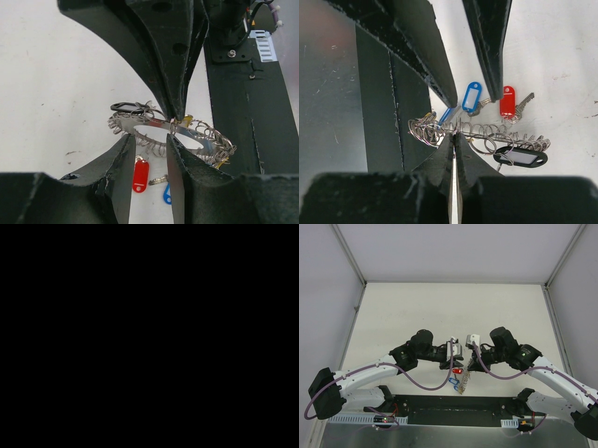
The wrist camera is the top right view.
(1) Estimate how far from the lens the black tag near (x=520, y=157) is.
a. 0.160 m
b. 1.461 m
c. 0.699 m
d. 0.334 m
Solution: a
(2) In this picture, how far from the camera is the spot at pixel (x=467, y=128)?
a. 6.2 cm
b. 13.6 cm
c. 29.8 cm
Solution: c
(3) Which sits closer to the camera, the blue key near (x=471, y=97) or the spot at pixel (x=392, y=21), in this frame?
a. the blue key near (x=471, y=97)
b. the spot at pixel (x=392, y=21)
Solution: b
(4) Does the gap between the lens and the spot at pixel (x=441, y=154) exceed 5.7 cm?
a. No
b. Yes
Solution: b
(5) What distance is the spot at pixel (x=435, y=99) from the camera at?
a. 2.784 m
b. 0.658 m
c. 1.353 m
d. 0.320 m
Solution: d
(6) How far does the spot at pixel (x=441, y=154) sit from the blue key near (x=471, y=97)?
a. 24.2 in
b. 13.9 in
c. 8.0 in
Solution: c
